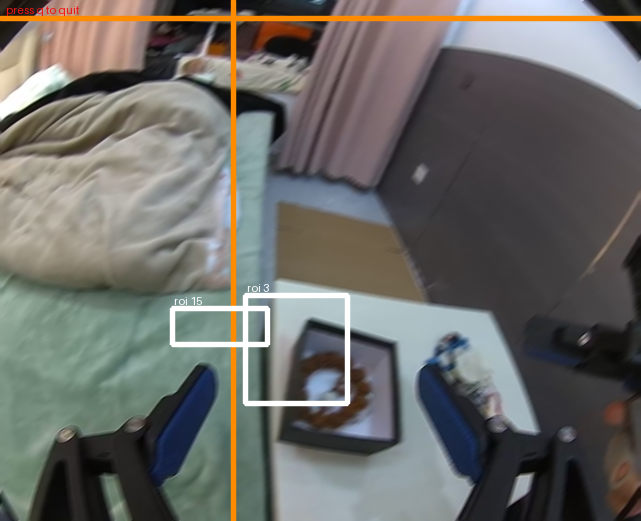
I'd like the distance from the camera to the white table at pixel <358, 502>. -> 0.189 m
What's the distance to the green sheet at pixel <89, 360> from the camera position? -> 0.201 m
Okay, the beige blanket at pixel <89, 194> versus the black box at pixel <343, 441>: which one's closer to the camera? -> The black box
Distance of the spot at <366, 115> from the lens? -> 1.500 m
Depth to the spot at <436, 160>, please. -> 1.282 m
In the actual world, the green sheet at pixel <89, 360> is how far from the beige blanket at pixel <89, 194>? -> 0.241 m
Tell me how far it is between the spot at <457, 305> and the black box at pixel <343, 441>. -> 0.973 m
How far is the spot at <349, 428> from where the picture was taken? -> 0.245 m
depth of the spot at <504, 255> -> 0.822 m
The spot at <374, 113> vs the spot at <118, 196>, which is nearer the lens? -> The spot at <118, 196>
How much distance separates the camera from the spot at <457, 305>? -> 1.011 m
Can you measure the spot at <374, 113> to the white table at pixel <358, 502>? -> 1.748 m
